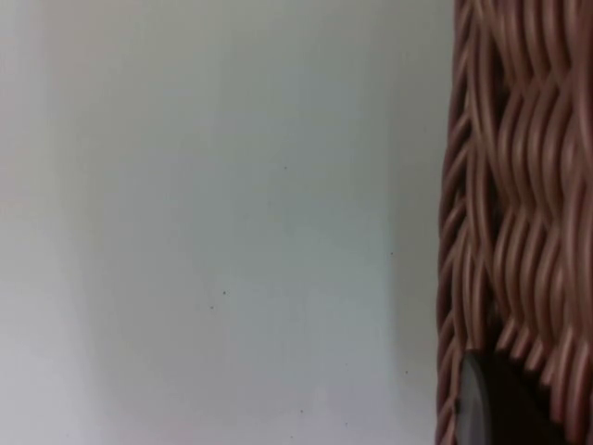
Where along the depth axis is point (35, 171), counting from the camera? Roughly is fine.
21 centimetres.
In this photo, does the bare white tabletop at (223, 233) lie less than 47 centimetres from the point the shot was taken from?
Yes.
Figure out whether point (43, 22) or point (310, 90) is nearer the camera.
Point (43, 22).
How far into the scene is point (289, 60), counting from the camera? Roughly is fine.
25 centimetres.
Does point (26, 398) appear deeper in the image than point (526, 384)?
Yes.
How far from point (214, 405) is the bare white tabletop at (223, 233)? Roughly is fine.
7 centimetres.
How far away from the viewer does point (214, 405) sit? Roughly is fine.
24 centimetres.
